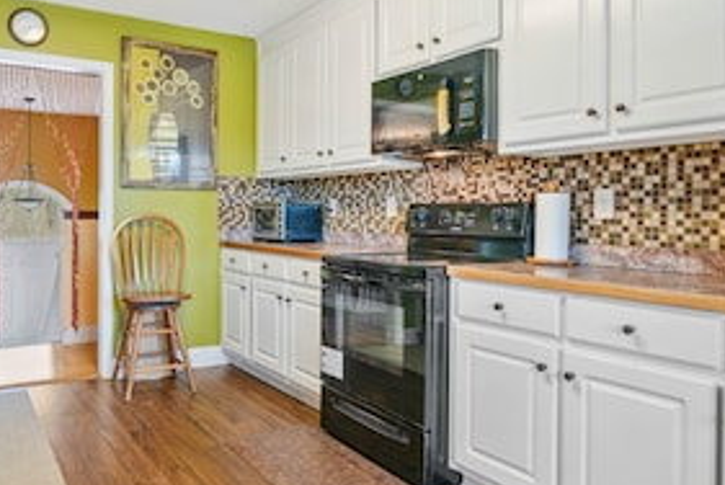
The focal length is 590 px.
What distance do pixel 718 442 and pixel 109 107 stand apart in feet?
11.2

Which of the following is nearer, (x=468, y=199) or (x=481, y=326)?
(x=481, y=326)

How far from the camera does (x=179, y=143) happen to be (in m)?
3.86

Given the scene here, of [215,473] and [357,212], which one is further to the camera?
[357,212]

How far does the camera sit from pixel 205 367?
396cm

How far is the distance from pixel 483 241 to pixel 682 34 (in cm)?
113

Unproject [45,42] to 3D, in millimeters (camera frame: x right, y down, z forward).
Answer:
(-1974, -1239, 3254)

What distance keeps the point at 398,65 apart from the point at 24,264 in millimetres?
4290

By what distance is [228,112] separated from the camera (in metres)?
4.07

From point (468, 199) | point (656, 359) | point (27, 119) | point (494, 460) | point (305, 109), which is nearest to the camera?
point (656, 359)

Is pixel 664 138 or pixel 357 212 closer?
pixel 664 138

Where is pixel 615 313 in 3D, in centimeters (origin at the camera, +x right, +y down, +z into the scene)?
(71, 19, 186)

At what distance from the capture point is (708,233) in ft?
7.24

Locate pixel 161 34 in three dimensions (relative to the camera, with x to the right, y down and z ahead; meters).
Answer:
(-1.40, -1.43, 3.73)

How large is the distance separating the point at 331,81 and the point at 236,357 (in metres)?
1.94

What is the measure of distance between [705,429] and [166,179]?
126 inches

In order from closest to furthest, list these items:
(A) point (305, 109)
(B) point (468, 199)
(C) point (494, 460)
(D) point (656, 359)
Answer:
(D) point (656, 359) → (C) point (494, 460) → (B) point (468, 199) → (A) point (305, 109)

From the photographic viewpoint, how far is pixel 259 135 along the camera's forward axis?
4.13m

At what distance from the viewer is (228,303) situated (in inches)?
157

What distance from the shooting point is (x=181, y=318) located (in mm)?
3927

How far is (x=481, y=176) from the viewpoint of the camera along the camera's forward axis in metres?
3.01

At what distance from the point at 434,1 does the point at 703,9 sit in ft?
3.80

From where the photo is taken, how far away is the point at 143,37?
364 cm
